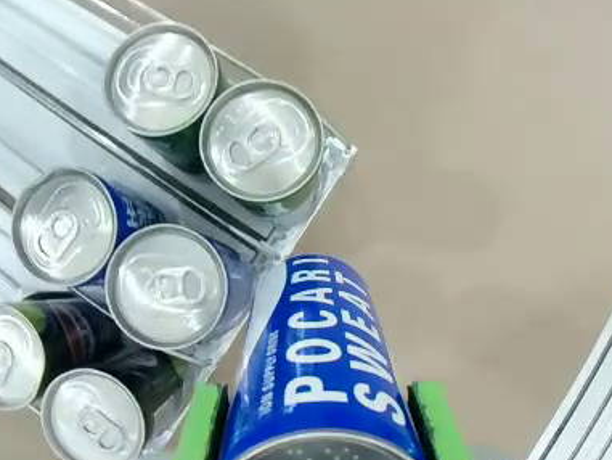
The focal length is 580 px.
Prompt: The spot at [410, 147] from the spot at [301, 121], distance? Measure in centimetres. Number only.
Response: 15.9

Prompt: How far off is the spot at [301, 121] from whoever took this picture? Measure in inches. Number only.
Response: 9.5

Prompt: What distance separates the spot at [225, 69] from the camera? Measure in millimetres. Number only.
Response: 385

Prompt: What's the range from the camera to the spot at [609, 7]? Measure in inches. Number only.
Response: 15.4

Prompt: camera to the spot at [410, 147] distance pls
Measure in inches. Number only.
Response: 15.0

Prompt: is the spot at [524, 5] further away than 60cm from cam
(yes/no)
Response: No.

